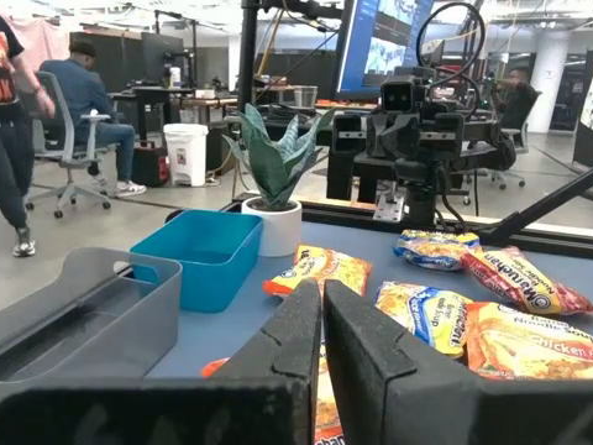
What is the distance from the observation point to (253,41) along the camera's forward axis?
4.057ft

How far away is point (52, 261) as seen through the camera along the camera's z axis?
2491 millimetres

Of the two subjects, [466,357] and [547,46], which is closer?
[466,357]

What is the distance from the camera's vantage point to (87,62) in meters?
3.216

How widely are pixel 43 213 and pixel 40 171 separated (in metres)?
1.404

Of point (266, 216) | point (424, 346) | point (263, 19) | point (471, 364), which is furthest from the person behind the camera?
point (263, 19)

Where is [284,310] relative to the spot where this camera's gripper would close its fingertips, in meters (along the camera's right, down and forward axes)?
(-0.009, -0.001, -0.025)

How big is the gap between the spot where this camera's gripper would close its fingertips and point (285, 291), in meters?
0.375

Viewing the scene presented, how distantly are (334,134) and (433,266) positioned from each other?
247 mm

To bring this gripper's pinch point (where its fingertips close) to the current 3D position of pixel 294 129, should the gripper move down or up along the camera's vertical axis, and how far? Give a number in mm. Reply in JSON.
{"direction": "up", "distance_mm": 159}

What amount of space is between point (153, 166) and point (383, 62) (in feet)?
11.150

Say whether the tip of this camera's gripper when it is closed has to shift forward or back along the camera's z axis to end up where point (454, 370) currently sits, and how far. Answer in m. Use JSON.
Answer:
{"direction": "back", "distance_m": 0.049}

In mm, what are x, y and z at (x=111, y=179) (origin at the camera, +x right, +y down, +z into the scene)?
(-1935, -446, 4131)

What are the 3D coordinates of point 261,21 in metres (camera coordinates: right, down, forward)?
(-0.112, -0.637, 1.268)

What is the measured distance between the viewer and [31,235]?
2590 millimetres

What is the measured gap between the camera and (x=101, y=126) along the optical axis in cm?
344.1

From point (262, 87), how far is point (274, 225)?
3.068ft

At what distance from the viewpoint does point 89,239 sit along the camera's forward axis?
2861 millimetres

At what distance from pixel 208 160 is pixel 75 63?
1664 mm

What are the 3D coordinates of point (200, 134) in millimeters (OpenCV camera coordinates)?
(-994, -915, 4131)

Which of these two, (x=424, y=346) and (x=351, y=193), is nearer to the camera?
(x=424, y=346)

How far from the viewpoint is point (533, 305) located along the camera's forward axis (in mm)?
477

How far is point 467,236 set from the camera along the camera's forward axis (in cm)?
66.5

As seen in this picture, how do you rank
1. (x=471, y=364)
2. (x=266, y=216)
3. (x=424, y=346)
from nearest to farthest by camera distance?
1. (x=424, y=346)
2. (x=471, y=364)
3. (x=266, y=216)

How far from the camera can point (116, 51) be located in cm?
427.3

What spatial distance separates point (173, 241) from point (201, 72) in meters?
4.934

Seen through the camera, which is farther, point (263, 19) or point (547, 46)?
point (547, 46)
